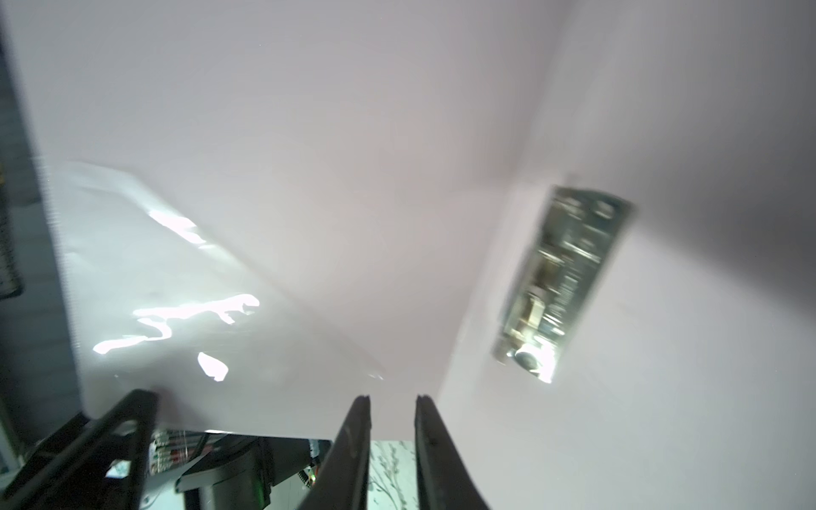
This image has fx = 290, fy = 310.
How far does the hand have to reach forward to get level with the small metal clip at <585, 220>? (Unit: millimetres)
67
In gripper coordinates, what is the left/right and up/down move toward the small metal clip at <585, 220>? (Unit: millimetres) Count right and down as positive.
[95, -36]
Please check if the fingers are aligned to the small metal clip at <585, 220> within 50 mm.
Nope
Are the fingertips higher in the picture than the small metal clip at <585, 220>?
Nope
